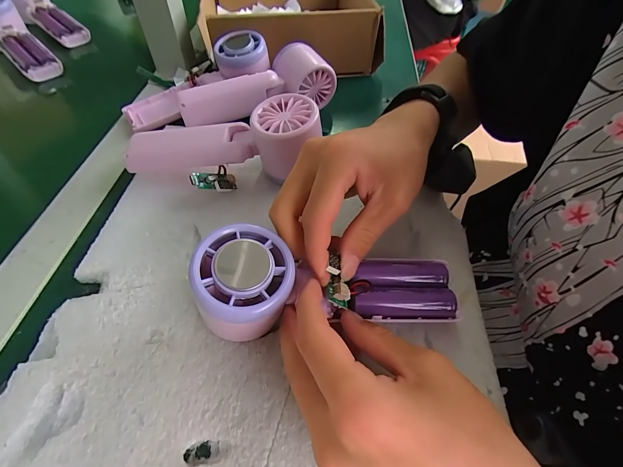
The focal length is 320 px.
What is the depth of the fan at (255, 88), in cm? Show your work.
Edges: (178, 95), (334, 72)
Real span ≈ 16.7 cm
Apparent span = √((334 − 178)² + (95 − 72)²) = 158 px
Depth = focal length × real span / apparent span = 320 × 16.7 / 158 = 33.8 cm
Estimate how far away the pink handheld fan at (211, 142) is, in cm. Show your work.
Edges: (127, 171), (321, 119)
Real span ≈ 17.2 cm
Apparent span = √((321 − 127)² + (171 − 119)²) = 201 px
Depth = focal length × real span / apparent span = 320 × 17.2 / 201 = 27.4 cm
